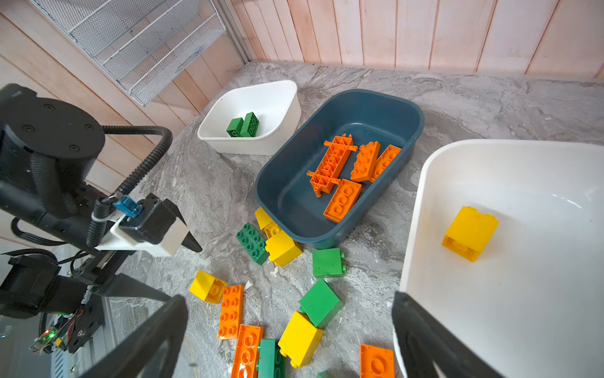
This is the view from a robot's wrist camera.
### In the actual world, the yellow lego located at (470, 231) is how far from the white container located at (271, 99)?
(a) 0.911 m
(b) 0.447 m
b

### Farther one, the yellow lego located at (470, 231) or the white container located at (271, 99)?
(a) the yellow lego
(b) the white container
b

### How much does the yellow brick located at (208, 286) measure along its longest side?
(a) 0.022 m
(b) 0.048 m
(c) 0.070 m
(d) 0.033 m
b

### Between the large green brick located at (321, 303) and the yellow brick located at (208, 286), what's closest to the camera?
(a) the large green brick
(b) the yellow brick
a

